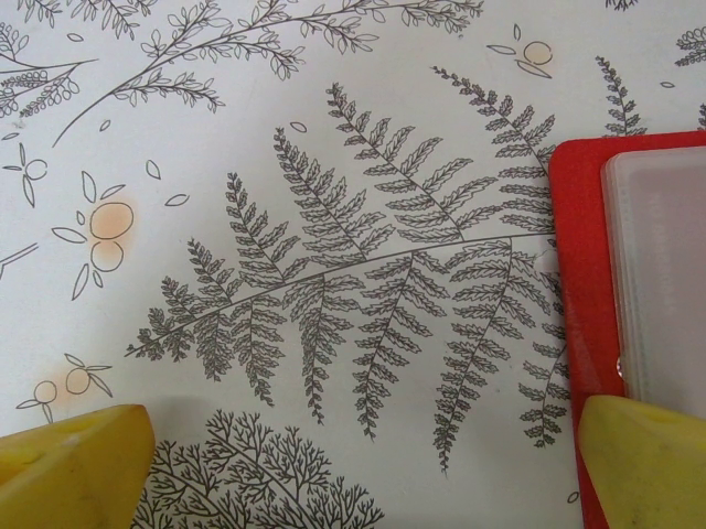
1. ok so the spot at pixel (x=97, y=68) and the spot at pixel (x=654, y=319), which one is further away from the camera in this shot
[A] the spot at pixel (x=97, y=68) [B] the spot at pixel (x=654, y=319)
A
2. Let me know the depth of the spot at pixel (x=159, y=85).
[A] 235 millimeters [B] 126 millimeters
B
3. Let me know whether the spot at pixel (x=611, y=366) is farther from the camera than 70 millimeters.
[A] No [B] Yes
B
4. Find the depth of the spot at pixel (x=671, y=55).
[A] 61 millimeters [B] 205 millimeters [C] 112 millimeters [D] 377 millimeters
C
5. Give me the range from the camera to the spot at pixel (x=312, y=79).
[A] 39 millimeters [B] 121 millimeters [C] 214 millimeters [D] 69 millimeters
B
